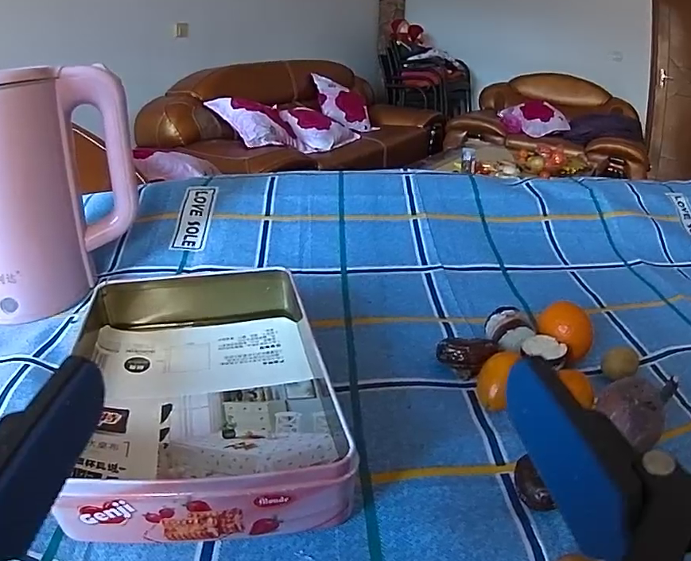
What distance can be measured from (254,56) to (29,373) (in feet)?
10.428

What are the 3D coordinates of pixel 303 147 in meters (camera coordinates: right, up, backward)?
(-0.219, 0.699, -2.486)

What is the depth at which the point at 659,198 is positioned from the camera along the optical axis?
0.544 meters

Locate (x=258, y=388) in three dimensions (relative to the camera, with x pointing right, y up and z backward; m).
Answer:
(-0.056, -0.071, -0.307)

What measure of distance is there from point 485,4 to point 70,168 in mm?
4381

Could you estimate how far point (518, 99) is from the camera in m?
3.540

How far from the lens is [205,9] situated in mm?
2552

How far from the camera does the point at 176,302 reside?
0.361m

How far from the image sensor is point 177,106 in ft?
7.559

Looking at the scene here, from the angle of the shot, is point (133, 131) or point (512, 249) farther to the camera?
point (133, 131)

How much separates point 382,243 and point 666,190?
42.4 cm

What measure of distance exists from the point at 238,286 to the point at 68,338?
0.477ft

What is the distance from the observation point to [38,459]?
0.073m

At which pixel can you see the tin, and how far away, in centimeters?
(230, 512), 19.5 centimeters

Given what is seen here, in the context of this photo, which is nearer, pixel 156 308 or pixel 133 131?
pixel 156 308

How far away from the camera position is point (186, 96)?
240.1 centimetres

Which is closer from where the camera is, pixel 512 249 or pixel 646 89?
pixel 512 249

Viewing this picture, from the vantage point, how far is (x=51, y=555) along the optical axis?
176mm

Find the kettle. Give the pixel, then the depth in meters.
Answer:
(23, 187), 0.326 meters
